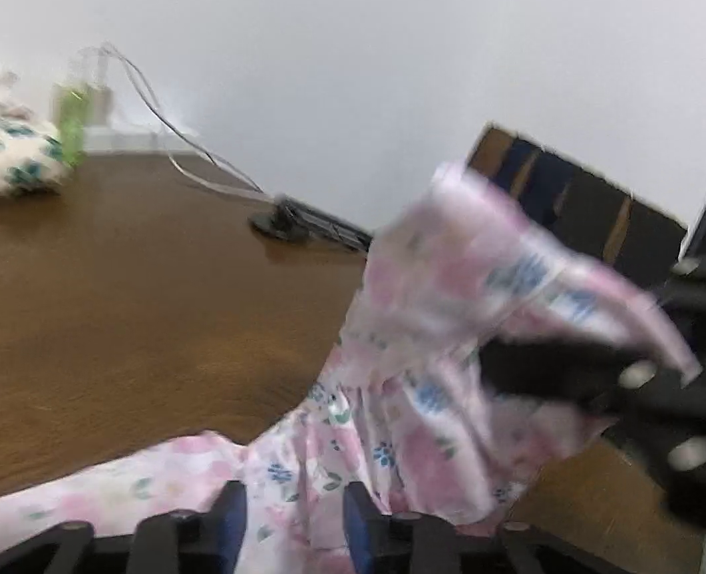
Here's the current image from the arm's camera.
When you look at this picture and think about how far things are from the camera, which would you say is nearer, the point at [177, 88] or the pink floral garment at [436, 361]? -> pink floral garment at [436, 361]
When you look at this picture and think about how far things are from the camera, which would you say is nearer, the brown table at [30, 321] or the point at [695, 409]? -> point at [695, 409]
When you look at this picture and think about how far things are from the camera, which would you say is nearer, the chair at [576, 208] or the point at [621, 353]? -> point at [621, 353]
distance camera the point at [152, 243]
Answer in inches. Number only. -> 14.2
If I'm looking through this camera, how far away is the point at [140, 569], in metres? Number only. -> 0.067
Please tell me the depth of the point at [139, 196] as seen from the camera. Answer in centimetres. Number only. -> 44.6
